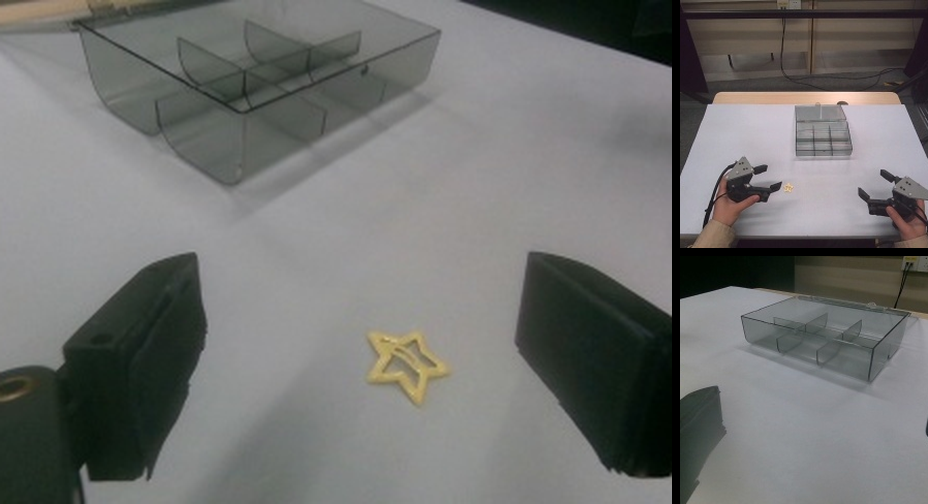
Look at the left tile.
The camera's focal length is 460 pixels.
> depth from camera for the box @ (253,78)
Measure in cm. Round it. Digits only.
26
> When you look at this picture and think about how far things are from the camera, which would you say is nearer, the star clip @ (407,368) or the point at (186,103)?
star clip @ (407,368)
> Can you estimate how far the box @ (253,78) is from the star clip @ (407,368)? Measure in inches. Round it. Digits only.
7
